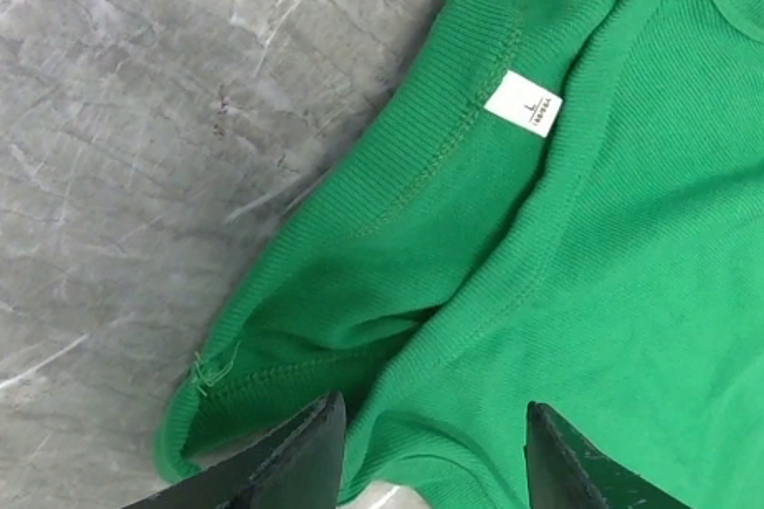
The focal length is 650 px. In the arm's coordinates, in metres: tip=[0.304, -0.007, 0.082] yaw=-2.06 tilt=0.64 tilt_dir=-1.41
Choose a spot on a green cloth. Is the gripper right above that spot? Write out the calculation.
Green cloth: pixel (731, 266)
Going straight down, the gripper lands at: (334, 306)
Error right in the image ≈ 0.189 m
Error up in the image ≈ -0.027 m, ignoring height (the point only appears above the landing spot because of the viewpoint)
Image right, in the arm's axes = (cos(yaw), sin(yaw)) = (cos(-2.06), sin(-2.06)) = (-0.470, -0.883)
Image up, in the arm's axes = (-sin(yaw), cos(yaw)) = (0.883, -0.470)
Move = error right × image right + error up × image up = 0.189 × (-0.470, -0.883) + (-0.027) × (0.883, -0.470) = (-0.113, -0.154) m
Target = tip + move = (0.304, -0.007) + (-0.113, -0.154) = (0.191, -0.161) m
Length of the move = √((-0.113)² + (-0.154)²) = 0.191 m
Lined up (within 0.02 m)? 0.191 ≥ 0.02, so no
